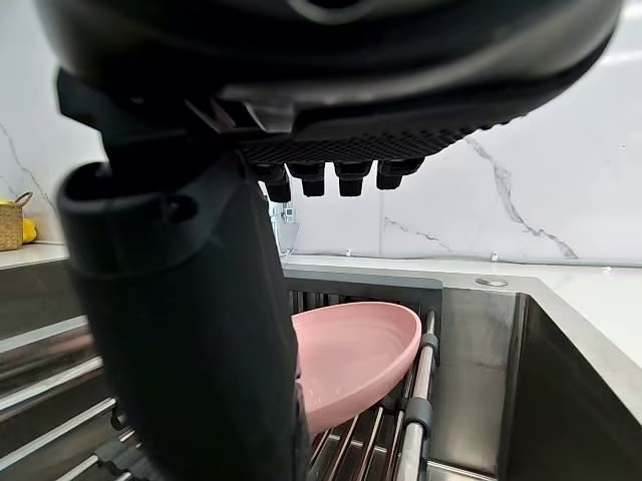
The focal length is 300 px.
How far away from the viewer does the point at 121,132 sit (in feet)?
0.171

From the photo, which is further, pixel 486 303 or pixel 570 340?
pixel 486 303

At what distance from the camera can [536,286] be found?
28.7cm

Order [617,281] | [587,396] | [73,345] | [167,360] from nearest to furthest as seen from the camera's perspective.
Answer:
[167,360] < [587,396] < [73,345] < [617,281]

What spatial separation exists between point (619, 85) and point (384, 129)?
0.491 meters

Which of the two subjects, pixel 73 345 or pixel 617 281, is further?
pixel 617 281

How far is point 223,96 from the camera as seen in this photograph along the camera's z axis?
5.1cm

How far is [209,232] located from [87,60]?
1.23 inches

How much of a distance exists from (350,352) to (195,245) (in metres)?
0.230

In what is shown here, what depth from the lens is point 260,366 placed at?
0.061m

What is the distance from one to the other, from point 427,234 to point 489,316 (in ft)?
0.628

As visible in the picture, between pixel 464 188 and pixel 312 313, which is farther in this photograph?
pixel 464 188

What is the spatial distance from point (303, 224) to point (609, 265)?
0.427 m

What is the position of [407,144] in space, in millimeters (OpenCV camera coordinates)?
(20, -24, 75)

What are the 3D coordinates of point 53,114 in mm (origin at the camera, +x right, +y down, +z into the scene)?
(-631, -301, 705)

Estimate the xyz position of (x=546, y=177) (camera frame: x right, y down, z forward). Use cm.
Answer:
(28.7, -8.8, 40.4)

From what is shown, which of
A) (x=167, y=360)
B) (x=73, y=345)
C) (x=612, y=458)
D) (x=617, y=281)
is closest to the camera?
(x=167, y=360)

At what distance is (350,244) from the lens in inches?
19.83

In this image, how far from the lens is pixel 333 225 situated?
51.0 centimetres

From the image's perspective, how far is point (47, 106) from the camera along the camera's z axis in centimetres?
70.9

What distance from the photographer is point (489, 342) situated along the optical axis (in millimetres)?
288

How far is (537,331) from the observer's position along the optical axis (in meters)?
0.235

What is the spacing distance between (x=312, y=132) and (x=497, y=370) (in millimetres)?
309
